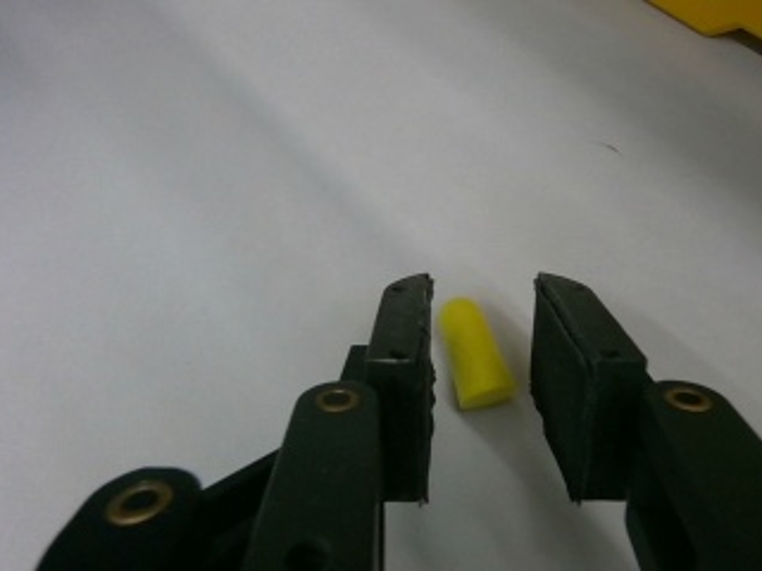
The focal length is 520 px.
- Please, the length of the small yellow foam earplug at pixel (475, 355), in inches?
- around 0.9 in
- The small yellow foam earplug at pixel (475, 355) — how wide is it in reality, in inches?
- around 0.4 in
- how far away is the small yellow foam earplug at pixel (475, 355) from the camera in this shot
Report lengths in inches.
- around 4.2 in
